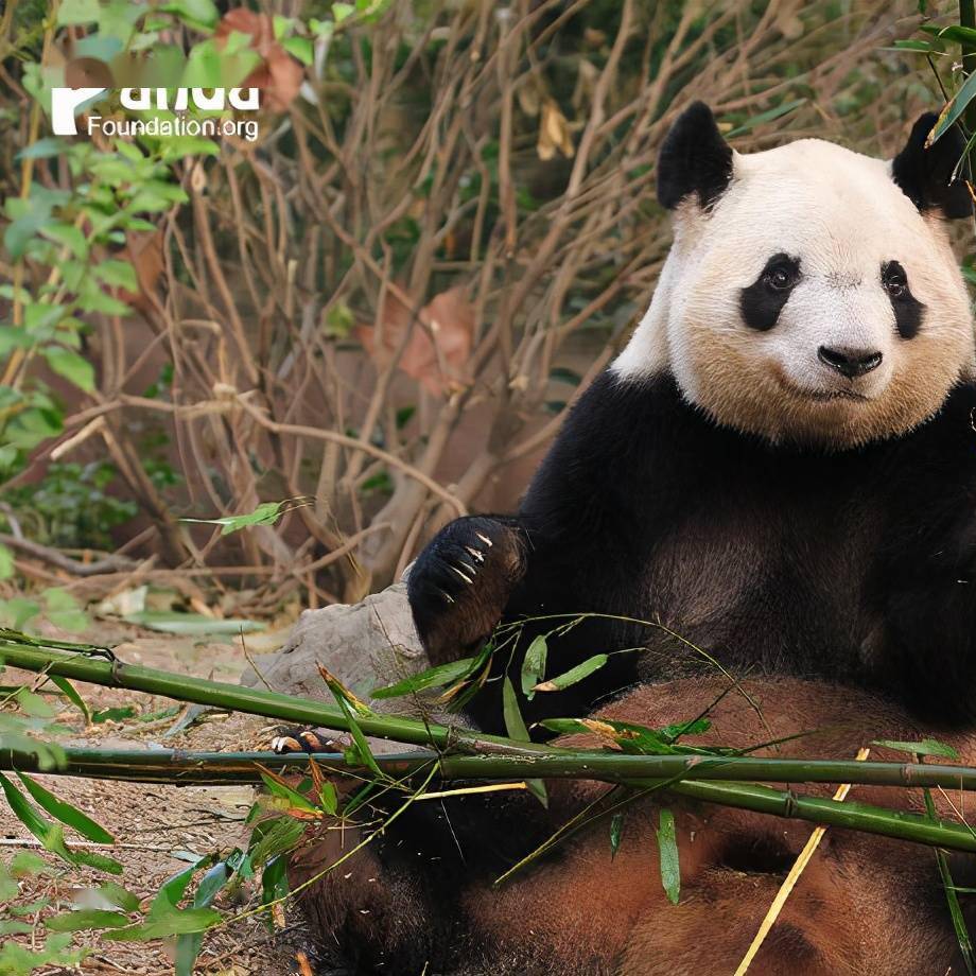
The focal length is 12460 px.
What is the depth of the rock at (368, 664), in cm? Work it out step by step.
Edge pixels: (241, 682), (466, 725)
Actual size ≈ 25.4 cm
Size in the image = √((466 - 241)² + (725 - 682)²) = 229 px
Distance = focal length × actual size / size in the image = 12460 × 25.4 / 229 = 1382.0 cm
